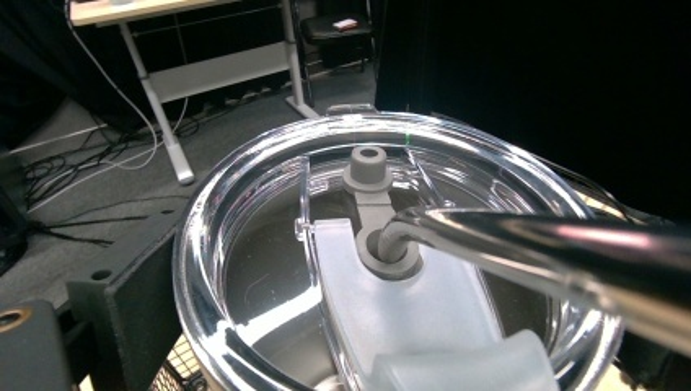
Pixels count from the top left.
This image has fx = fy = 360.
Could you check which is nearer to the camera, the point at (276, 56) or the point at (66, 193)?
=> The point at (66, 193).
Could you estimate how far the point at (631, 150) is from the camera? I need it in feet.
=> About 3.0ft.
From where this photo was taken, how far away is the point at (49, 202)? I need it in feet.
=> About 5.1ft.
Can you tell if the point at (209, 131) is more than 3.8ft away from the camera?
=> Yes.
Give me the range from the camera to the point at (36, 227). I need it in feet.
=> About 4.7ft.
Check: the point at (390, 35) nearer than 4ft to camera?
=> No.
